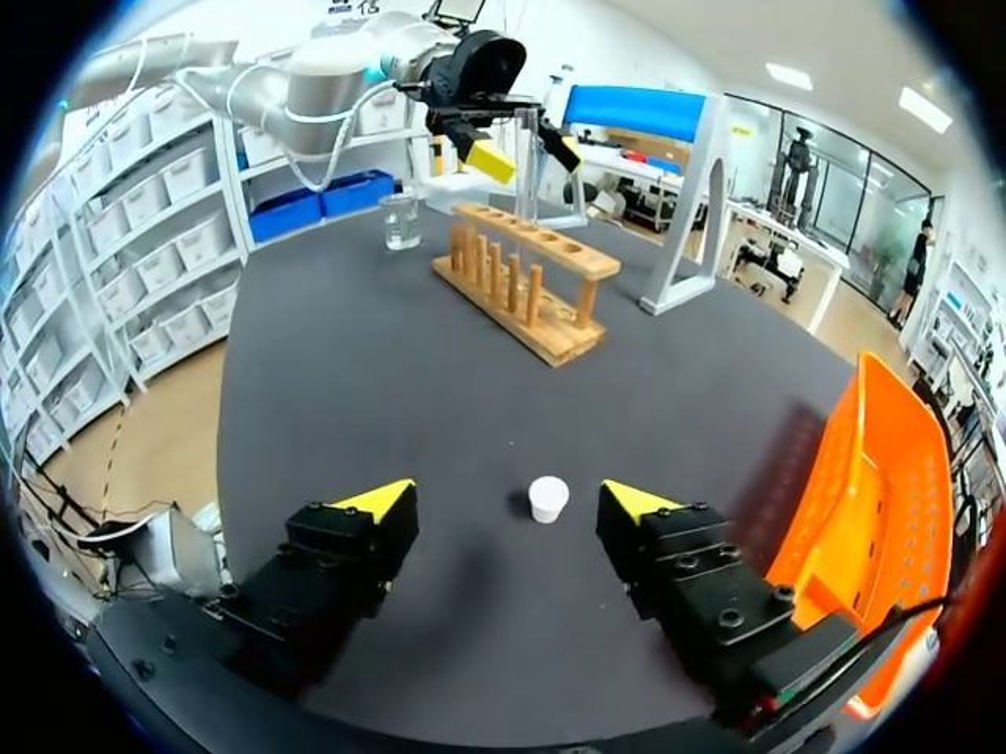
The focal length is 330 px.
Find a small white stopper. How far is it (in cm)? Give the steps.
Position in the image: (549, 497)
Opposite edges: (528, 500), (568, 500)
Apparent span = 568 − 528 = 40 px
True span ≈ 2.1 cm
Depth = focal length × true span / apparent span = 330 × 2.1 / 40 = 17.3 cm
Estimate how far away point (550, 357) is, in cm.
28.2
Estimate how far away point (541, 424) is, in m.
0.239
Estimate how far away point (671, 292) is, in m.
0.372
